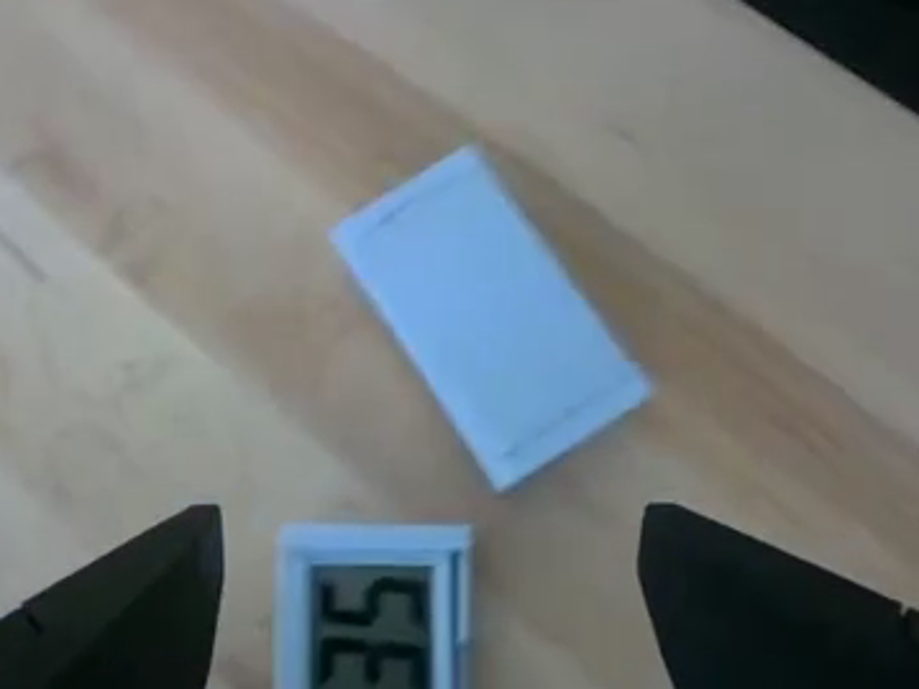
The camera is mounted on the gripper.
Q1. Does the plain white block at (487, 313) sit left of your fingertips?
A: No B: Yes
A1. A

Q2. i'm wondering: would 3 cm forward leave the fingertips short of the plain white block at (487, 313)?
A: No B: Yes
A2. B

